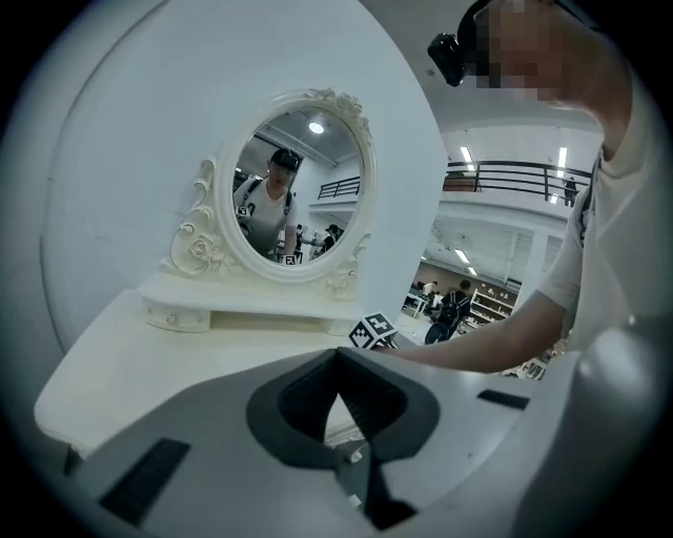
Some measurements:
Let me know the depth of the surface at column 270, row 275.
19.1 inches
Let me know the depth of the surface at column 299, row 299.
21.5 inches
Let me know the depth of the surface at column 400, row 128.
23.0 inches
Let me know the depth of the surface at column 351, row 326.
23.2 inches
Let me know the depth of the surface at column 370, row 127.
19.8 inches
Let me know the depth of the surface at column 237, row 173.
14.1 inches
